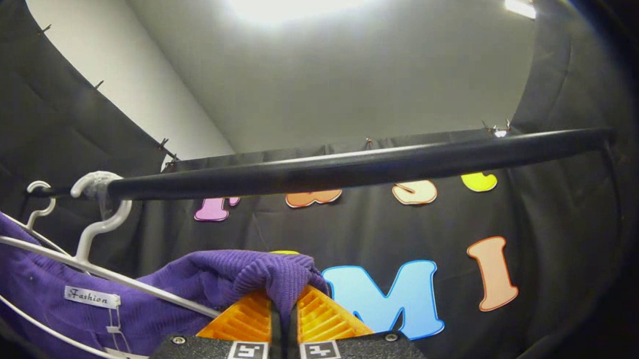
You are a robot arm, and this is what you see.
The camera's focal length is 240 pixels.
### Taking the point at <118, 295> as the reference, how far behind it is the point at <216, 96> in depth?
By about 81.1 inches.

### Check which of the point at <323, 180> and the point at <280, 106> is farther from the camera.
That's the point at <280, 106>.

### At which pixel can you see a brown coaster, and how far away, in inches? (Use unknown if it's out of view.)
unknown

